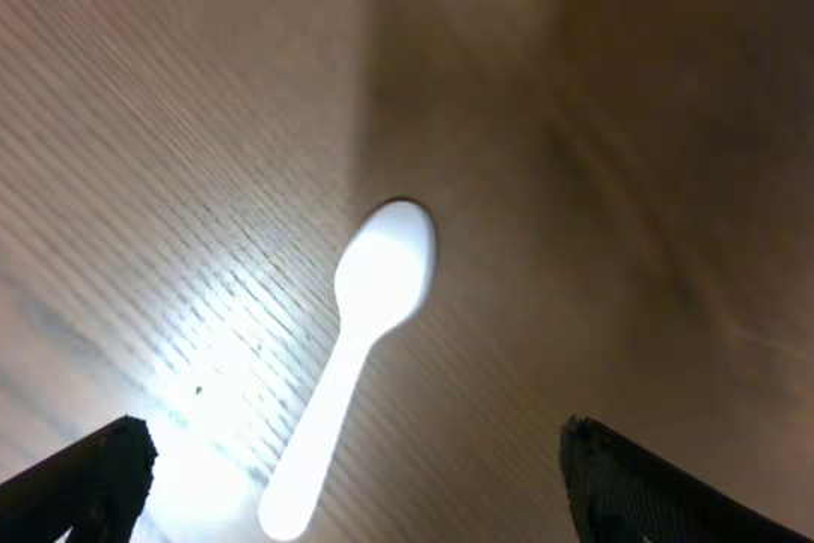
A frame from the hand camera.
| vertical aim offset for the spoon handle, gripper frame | 11.4 cm down |
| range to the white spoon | 19.0 cm |
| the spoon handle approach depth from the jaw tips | 8.1 cm |
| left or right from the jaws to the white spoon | right |
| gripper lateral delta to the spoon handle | 2.7 cm to the left |
